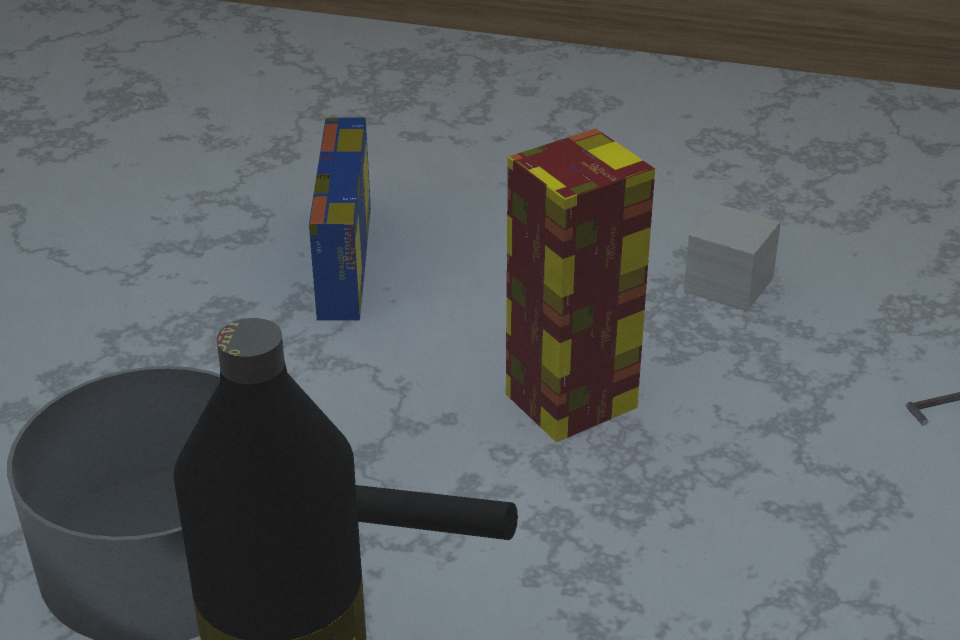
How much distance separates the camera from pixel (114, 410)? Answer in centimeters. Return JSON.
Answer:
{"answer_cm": 103.2}
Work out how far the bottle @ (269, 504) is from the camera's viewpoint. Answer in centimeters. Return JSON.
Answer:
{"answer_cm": 69.7}
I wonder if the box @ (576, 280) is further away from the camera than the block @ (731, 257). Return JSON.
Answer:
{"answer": false}
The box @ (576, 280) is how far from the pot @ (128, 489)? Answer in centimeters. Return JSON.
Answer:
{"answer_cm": 34.9}
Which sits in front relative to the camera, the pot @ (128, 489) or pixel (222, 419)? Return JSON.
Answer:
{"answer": "pixel (222, 419)"}
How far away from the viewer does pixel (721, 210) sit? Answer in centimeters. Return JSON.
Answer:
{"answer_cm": 125.9}
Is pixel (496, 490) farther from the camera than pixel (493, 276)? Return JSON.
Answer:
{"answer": false}
